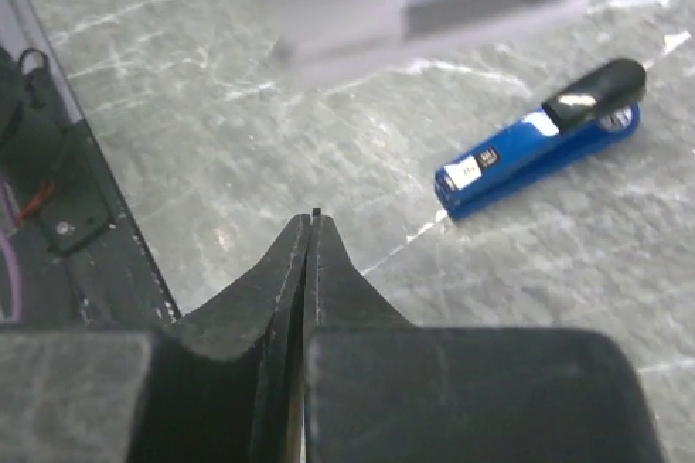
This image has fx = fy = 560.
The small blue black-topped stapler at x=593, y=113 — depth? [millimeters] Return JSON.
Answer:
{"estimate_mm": 345}
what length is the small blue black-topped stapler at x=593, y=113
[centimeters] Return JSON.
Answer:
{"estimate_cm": 14.7}
